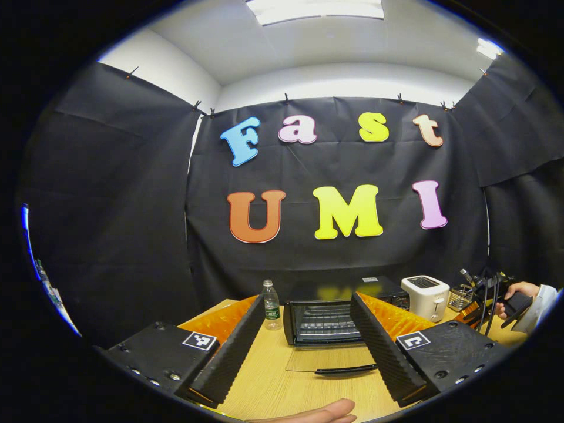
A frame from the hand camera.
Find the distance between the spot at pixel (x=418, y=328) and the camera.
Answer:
0.063 m.
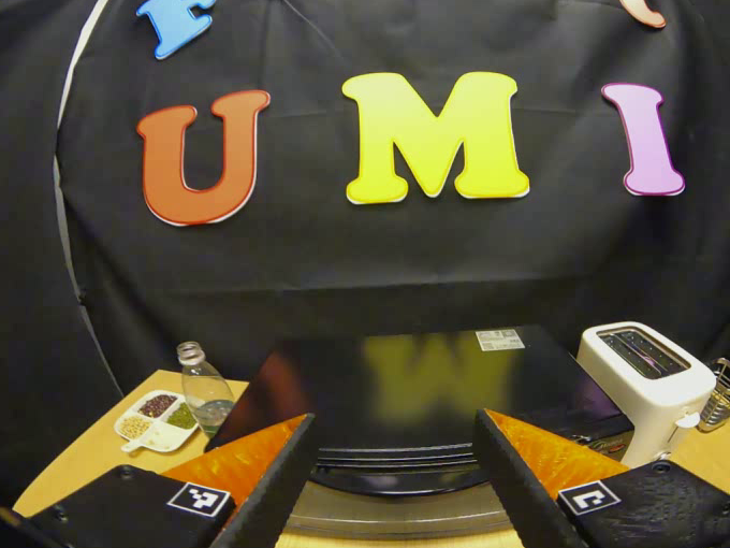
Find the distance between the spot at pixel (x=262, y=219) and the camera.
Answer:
0.588 m.
